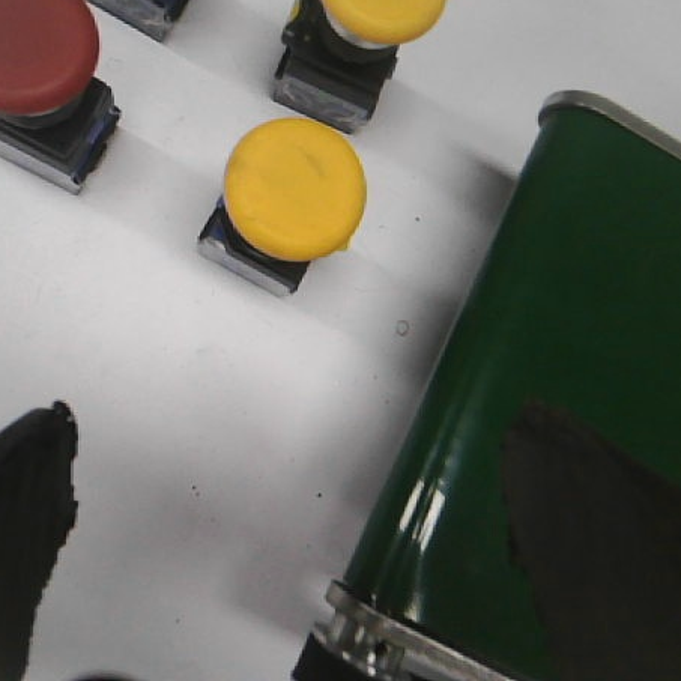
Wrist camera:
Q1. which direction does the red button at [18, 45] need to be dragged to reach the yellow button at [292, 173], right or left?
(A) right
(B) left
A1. A

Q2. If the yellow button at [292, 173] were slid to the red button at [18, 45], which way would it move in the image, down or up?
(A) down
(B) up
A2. B

